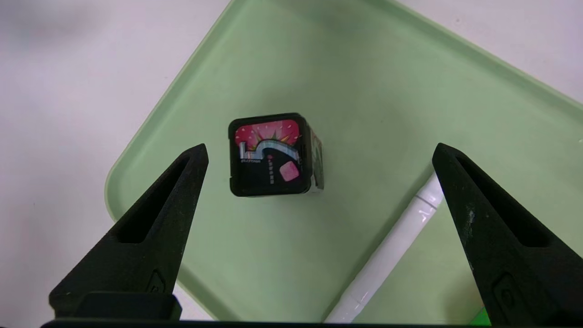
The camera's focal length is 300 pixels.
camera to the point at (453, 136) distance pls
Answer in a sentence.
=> The camera is 209 millimetres from the point at (453, 136).
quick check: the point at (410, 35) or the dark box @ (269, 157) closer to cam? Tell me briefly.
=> The dark box @ (269, 157).
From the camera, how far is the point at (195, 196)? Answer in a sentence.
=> It's 106 millimetres away.
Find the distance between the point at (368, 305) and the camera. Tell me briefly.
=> Maybe 209 millimetres.
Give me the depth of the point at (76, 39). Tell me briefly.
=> 288 millimetres.
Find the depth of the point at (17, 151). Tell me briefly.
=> Approximately 287 millimetres.
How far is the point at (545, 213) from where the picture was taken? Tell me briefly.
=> 193 millimetres from the camera.
